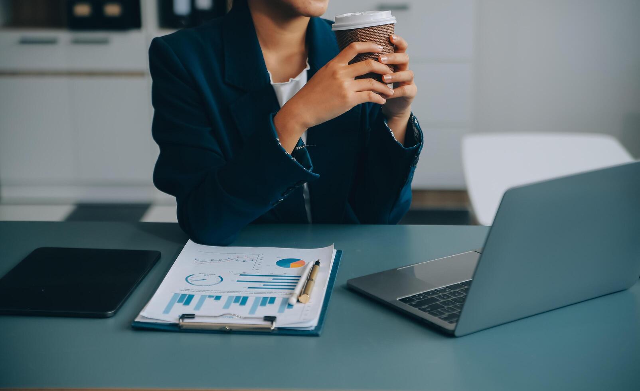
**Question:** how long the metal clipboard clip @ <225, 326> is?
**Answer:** 11.4 cm

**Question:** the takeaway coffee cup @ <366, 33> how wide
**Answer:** 8.5 cm

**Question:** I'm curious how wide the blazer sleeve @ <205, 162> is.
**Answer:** 19.0 cm

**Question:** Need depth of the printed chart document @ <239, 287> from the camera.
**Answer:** 120.6 cm

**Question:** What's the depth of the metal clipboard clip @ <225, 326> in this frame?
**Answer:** 111.3 cm

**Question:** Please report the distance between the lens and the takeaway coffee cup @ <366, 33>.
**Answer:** 127.7 cm

